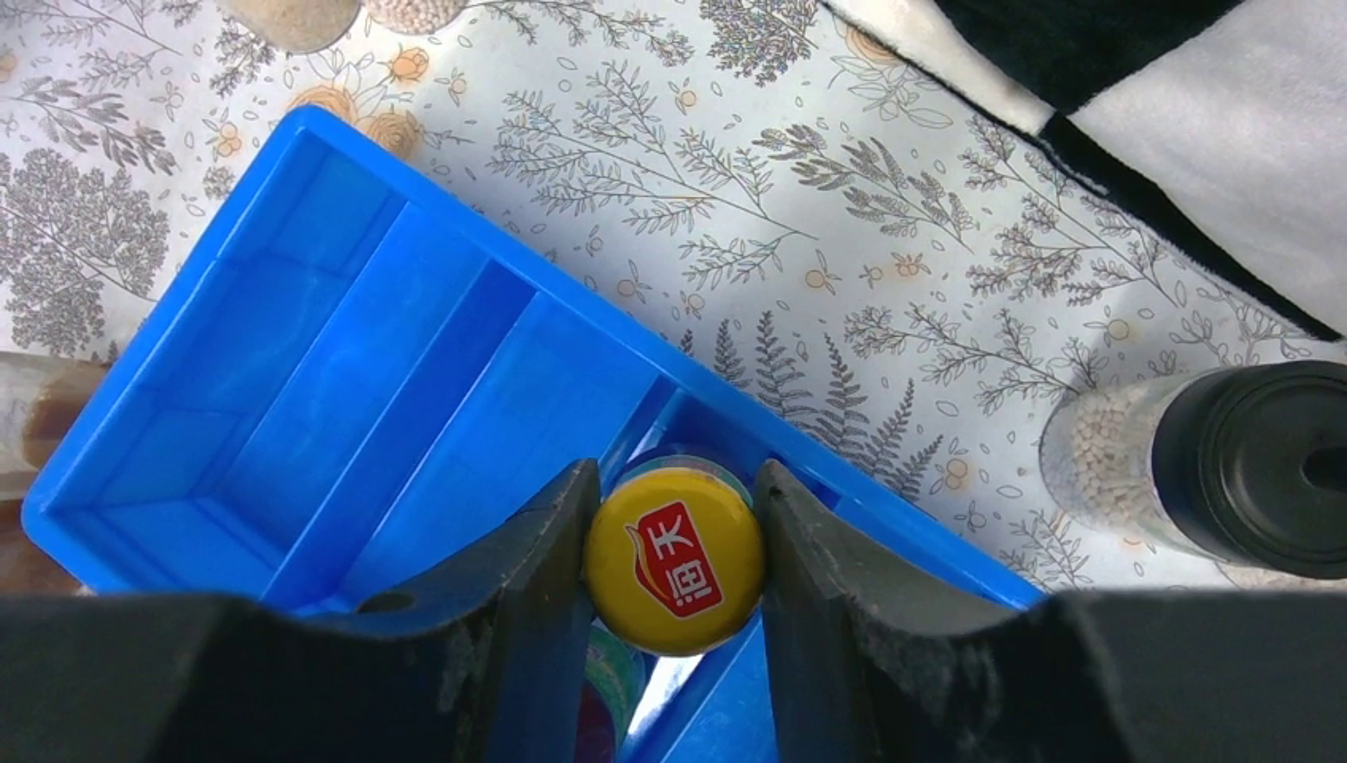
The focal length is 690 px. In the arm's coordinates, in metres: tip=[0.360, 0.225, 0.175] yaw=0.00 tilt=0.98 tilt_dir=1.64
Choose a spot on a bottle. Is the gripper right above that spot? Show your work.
Bottle: at (1195, 461)
Spot straight below the gripper: (676, 473)
Gap right in the image: about 0.143 m
Gap up in the image: about 0.001 m
Image right, in the arm's axes = (cos(yaw), sin(yaw)) = (cos(0.00), sin(0.00)) = (1.000, 0.000)
Image up, in the arm's axes = (-sin(yaw), cos(yaw)) = (0.000, 1.000)
Move = gap right * image right + gap up * image up = 0.143 * (1.000, 0.000) + 0.001 * (0.000, 1.000) = (0.143, 0.001) m
Goal = tip + move = (0.360, 0.225) + (0.143, 0.001) = (0.503, 0.226) m
Distance to move = sqrt(0.143^2 + 0.001^2) = 0.143 m
Lined up (within 0.02 m)? 0.143 >= 0.02, so no
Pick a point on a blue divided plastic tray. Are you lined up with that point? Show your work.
Blue divided plastic tray: at (372, 372)
Spot straight below the gripper: (676, 473)
Gap right in the image: about -0.170 m
Gap up in the image: about 0.046 m
Image right, in the arm's axes = (cos(yaw), sin(yaw)) = (cos(0.00), sin(0.00)) = (1.000, 0.000)
Image up, in the arm's axes = (-sin(yaw), cos(yaw)) = (0.000, 1.000)
Move = gap right * image right + gap up * image up = -0.170 * (1.000, 0.000) + 0.046 * (0.000, 1.000) = (-0.170, 0.046) m
Goal = tip + move = (0.360, 0.225) + (-0.170, 0.046) = (0.190, 0.271) m
Distance to move = sqrt((-0.170)^2 + 0.046^2) = 0.176 m
Lined up (within 0.02 m)? 0.176 >= 0.02, so no
